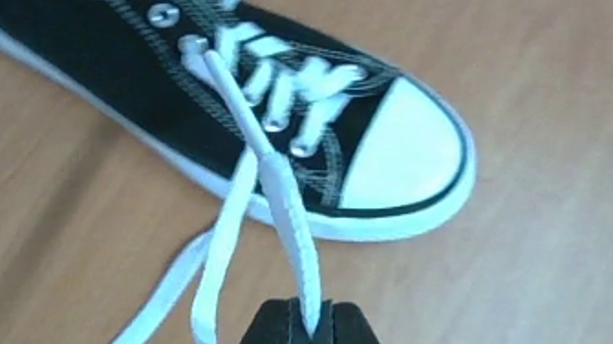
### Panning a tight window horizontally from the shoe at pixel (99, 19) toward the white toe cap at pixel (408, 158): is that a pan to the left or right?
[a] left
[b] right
b

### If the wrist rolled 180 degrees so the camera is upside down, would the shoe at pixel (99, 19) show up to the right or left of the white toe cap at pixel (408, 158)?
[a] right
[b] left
a

